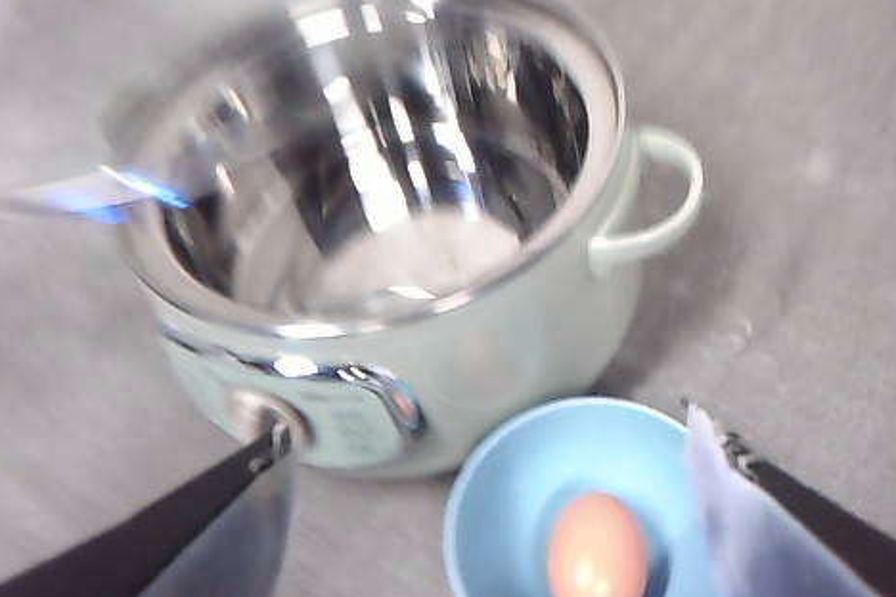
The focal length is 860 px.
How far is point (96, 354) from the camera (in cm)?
50.8
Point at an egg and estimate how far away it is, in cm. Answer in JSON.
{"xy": [600, 561], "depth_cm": 35.1}
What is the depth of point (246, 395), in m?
0.35
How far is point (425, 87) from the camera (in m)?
0.48
